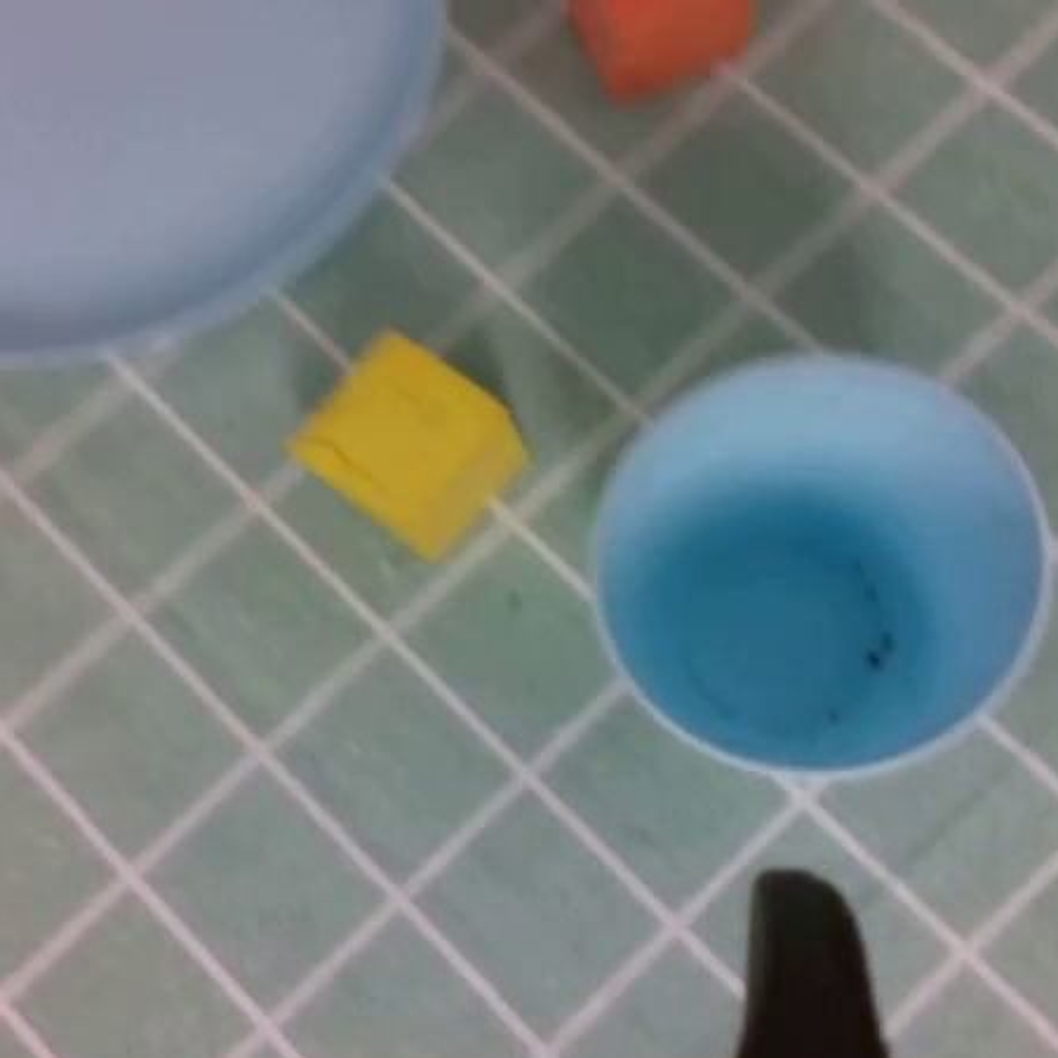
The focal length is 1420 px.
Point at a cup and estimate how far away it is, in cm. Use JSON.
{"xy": [819, 567], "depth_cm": 32.4}
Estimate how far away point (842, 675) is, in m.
0.321
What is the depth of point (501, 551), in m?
0.336
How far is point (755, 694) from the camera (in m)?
0.322
